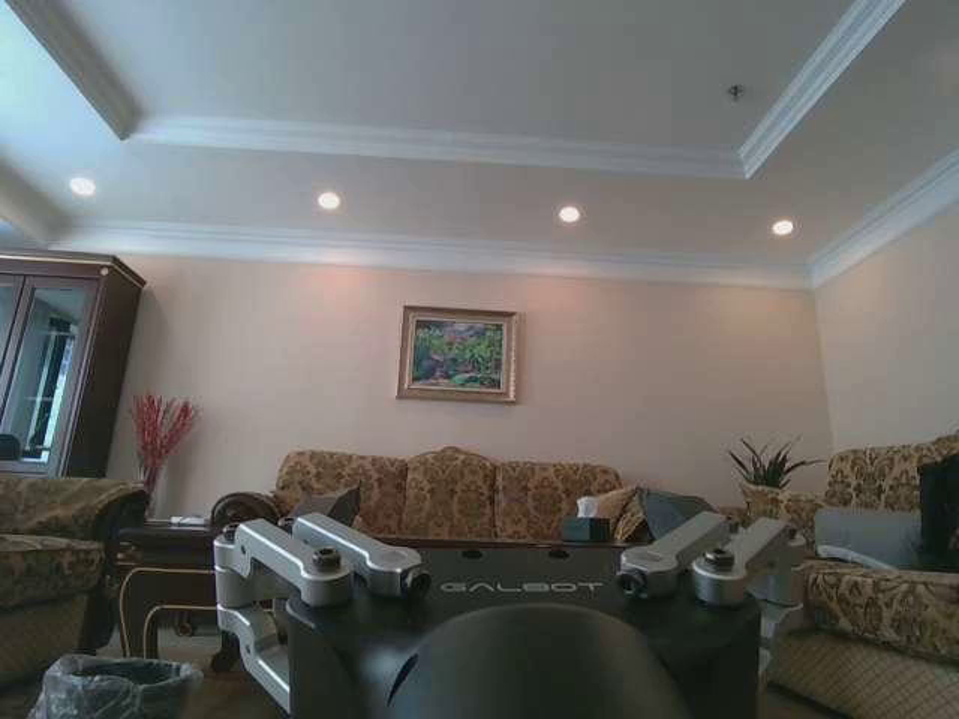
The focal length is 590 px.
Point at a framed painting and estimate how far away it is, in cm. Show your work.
Pixel: (459, 352)
Opposite edges: (401, 351), (516, 357)
Apparent size = sqrt((516 - 401)**2 + (357 - 351)**2) = 115 px
True size ~ 77.6 cm
Depth = focal length * true size / apparent size = 590 * 77.6 / 115 = 398.1 cm
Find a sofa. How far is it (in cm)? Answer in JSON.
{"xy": [450, 493], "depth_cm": 343.2}
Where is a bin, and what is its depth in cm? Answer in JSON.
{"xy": [113, 689], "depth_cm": 98.9}
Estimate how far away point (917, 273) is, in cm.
333.9
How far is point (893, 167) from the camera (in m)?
3.213
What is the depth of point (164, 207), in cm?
387.0
